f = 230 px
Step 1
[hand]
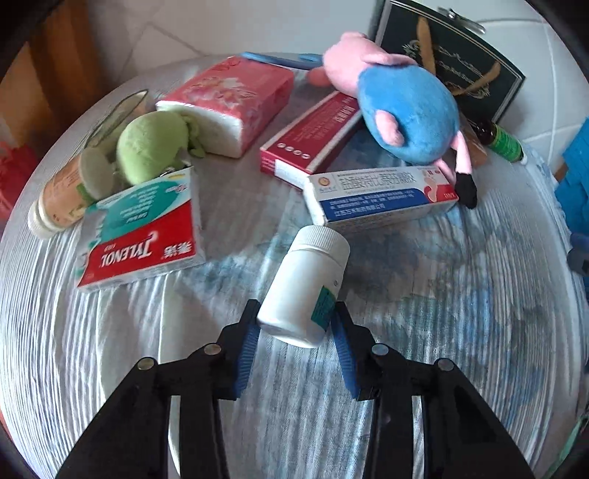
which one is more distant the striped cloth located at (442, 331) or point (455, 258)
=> Of the striped cloth located at (442, 331) and point (455, 258), the one farther from the camera is point (455, 258).
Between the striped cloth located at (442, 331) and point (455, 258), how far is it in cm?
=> Measured point to point, point (455, 258) and the striped cloth located at (442, 331) are 6.4 centimeters apart.
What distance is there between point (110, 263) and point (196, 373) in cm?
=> Measured in 3D, the distance from point (110, 263) to point (196, 373) is 10.7 centimeters.
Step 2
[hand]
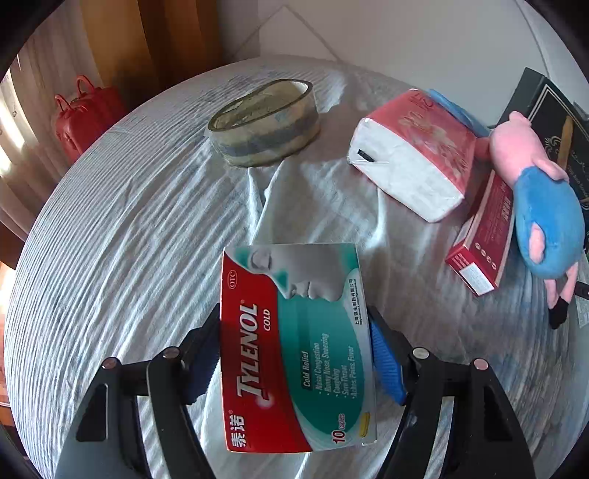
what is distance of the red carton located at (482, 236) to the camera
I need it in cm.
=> The range from the camera to the red carton located at (482, 236) is 12.5 centimeters.
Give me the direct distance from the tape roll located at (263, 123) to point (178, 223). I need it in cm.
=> The distance from the tape roll located at (263, 123) to point (178, 223) is 9.9 centimeters.
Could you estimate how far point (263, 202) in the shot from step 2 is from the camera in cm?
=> The distance from the camera to point (263, 202) in the shot from step 2 is 16.1 centimeters.
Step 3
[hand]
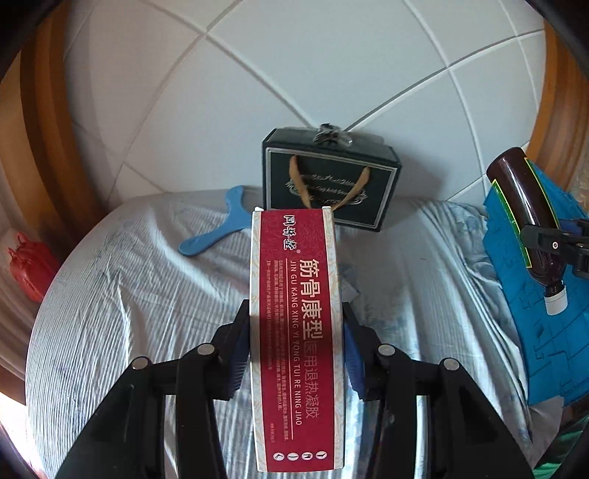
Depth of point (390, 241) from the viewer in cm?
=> The depth of point (390, 241) is 47.9 centimeters.
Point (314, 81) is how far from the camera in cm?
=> The depth of point (314, 81) is 40.0 centimeters.
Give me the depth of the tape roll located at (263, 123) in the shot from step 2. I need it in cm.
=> The tape roll located at (263, 123) in the shot from step 2 is at a depth of 15.2 centimeters.
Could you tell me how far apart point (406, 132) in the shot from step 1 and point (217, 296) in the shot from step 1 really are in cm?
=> A string stretched from point (406, 132) in the shot from step 1 to point (217, 296) in the shot from step 1 would measure 18.6 centimeters.
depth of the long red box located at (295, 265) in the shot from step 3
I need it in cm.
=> From where the picture was taken, the long red box located at (295, 265) in the shot from step 3 is about 11.3 centimeters away.
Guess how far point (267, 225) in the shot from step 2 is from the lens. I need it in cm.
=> The z-distance from the camera to point (267, 225) in the shot from step 2 is 15.1 centimeters.
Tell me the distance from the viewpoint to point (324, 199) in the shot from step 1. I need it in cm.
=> The distance from the camera to point (324, 199) in the shot from step 1 is 14.2 centimeters.
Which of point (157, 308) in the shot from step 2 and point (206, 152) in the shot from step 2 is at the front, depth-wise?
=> Weighing point (157, 308) in the shot from step 2 against point (206, 152) in the shot from step 2 for camera distance, the nearer is point (157, 308) in the shot from step 2.
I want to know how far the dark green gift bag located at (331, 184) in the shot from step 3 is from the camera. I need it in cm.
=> The dark green gift bag located at (331, 184) in the shot from step 3 appears at a camera distance of 43.5 centimeters.
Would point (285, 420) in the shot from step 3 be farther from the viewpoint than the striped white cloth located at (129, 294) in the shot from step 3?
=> no
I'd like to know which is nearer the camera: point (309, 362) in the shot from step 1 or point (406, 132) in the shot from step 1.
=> Looking at point (309, 362) in the shot from step 1 and point (406, 132) in the shot from step 1, what sits nearer the lens is point (309, 362) in the shot from step 1.
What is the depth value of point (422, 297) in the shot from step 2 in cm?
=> Along the camera's viewing axis, point (422, 297) in the shot from step 2 is 13.1 centimeters out.
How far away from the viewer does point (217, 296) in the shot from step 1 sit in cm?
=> In camera coordinates, point (217, 296) in the shot from step 1 has a depth of 12.8 centimeters.
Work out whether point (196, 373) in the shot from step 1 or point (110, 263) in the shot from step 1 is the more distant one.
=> For point (196, 373) in the shot from step 1 versus point (110, 263) in the shot from step 1, the deeper object is point (110, 263) in the shot from step 1.
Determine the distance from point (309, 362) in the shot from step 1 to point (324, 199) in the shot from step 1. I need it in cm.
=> Going straight from point (309, 362) in the shot from step 1 to point (324, 199) in the shot from step 1 covers 9.9 centimeters.
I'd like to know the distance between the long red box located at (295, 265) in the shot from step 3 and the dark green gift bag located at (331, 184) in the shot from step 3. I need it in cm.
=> A string stretched from the long red box located at (295, 265) in the shot from step 3 to the dark green gift bag located at (331, 184) in the shot from step 3 would measure 35.8 centimeters.
